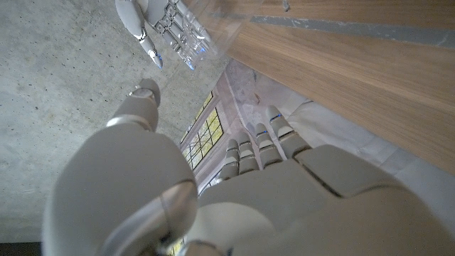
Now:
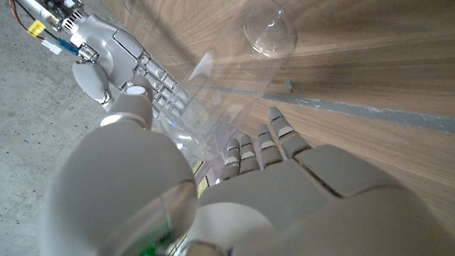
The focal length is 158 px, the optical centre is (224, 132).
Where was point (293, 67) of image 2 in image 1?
out of view
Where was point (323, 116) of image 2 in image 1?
[311, 36]
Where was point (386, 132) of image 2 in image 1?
[350, 46]
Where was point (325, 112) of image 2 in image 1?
[312, 31]
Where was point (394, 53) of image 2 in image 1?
out of view
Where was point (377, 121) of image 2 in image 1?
[344, 35]
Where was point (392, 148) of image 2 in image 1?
[355, 61]
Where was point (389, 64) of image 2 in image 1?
out of view
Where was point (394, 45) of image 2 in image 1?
out of view
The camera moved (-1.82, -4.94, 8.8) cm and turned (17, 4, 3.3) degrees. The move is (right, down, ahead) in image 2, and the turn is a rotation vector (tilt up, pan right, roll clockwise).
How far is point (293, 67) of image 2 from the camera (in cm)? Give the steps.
Match in image 1: out of view, so can't triangulate
Depth by eye ~ 19.0 cm
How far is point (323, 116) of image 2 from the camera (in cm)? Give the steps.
Match in image 1: (311, 36)
Lens distortion: small, but non-square pixels can throw off triangulation
Depth by eye ~ 22.2 cm
